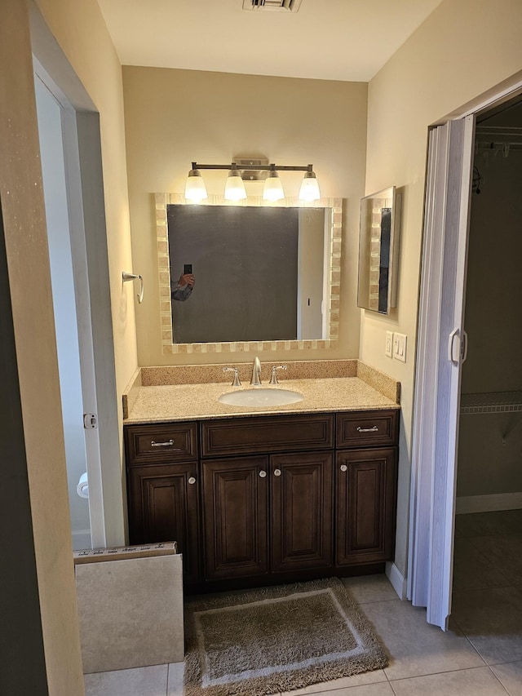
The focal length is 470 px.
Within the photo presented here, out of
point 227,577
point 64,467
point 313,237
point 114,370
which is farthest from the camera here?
point 313,237

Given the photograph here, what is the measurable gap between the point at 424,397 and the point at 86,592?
1.55 metres

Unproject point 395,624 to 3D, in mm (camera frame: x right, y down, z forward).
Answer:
(577, 1183, 1989)

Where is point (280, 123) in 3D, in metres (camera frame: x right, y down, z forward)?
(0.10, -1.15, 2.39)

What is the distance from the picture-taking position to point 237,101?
91.9 inches

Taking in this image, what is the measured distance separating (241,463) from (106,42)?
1.82 metres

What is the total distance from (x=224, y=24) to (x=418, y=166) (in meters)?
0.96

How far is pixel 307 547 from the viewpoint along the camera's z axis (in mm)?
2197

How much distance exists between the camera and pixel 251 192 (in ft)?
7.99

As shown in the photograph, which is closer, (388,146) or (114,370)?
(114,370)

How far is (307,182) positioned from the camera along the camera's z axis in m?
2.35

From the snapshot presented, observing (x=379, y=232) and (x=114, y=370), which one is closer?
(x=114, y=370)

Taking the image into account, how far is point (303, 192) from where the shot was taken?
2.37m

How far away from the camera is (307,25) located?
1860 mm

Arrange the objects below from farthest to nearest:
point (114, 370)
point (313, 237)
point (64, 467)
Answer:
point (313, 237) > point (114, 370) > point (64, 467)

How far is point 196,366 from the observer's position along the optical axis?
2512 mm

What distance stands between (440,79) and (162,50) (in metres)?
1.20

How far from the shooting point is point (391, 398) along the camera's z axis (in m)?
2.21

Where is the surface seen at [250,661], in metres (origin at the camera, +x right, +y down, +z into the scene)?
(-0.04, 1.21, 1.79)

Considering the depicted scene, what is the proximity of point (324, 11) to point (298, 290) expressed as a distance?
1.24 metres

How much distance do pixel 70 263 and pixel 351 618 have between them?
6.81 ft

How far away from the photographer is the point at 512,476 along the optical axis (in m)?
2.95
